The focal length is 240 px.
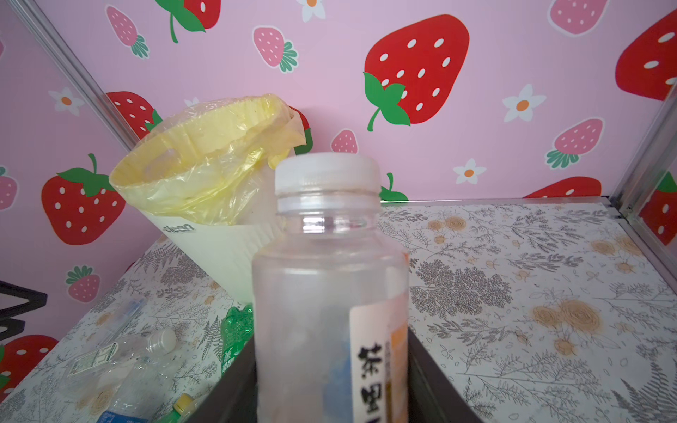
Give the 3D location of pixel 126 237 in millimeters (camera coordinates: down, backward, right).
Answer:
(89, -717, -630)

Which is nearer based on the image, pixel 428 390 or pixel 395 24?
pixel 428 390

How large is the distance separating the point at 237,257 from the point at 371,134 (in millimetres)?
365

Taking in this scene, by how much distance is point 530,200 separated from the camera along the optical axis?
1.677ft

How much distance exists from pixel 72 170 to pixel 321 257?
0.864 meters

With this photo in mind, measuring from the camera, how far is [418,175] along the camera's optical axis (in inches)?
22.26

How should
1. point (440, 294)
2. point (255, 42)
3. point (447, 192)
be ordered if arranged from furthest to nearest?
point (447, 192) > point (255, 42) > point (440, 294)

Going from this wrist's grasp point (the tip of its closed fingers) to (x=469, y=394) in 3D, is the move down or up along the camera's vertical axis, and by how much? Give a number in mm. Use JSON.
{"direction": "down", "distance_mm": 175}

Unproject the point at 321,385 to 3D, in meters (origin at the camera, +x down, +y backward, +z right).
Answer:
(0.046, -0.065, -0.004)

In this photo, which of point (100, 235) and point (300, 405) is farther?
point (100, 235)

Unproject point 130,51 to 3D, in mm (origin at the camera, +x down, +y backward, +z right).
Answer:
(-342, -560, -481)

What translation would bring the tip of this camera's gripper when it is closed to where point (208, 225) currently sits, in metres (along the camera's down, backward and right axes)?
(-0.029, -0.198, -0.154)

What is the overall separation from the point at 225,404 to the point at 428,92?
20.15 inches

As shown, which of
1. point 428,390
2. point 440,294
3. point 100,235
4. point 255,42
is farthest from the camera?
point 100,235

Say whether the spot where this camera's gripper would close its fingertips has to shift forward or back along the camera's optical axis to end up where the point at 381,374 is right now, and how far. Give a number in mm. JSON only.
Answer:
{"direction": "back", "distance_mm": 27}

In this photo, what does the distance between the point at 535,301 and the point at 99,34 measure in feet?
3.322

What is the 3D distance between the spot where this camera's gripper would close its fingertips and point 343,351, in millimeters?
32

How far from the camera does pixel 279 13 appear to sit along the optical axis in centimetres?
43.9

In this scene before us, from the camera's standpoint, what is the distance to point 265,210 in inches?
13.46

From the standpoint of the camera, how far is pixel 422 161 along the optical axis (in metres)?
0.542

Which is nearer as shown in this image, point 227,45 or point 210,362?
point 210,362

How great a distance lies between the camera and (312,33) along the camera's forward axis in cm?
44.4

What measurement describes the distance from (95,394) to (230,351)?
30.3 centimetres

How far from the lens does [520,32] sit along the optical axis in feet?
1.210

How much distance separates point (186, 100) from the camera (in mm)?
606

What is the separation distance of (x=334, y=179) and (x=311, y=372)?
53 millimetres

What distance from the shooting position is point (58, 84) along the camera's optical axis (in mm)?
586
